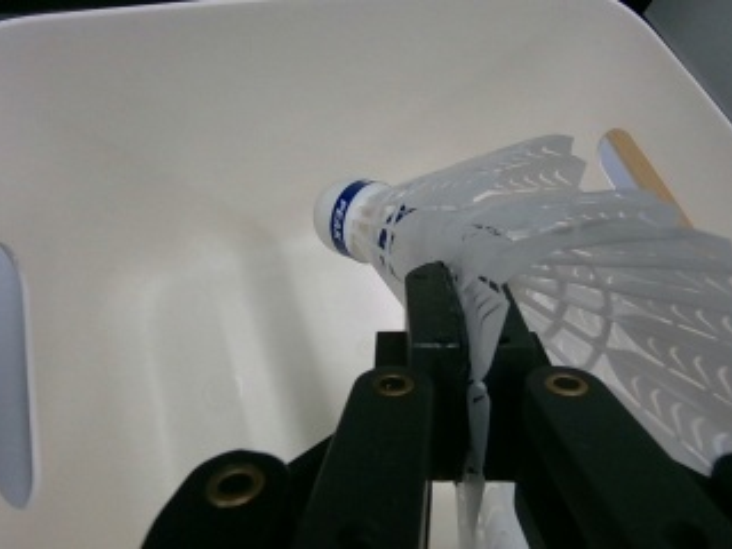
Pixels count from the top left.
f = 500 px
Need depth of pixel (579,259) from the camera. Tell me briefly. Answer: Somewhere near 6 inches.
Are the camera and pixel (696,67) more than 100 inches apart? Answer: no
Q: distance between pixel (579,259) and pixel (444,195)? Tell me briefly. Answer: Looks like 2 inches.
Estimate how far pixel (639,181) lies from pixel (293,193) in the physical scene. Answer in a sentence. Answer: They're about 7 inches apart.
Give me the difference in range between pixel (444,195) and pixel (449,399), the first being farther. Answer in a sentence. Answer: I'd say 3 inches.
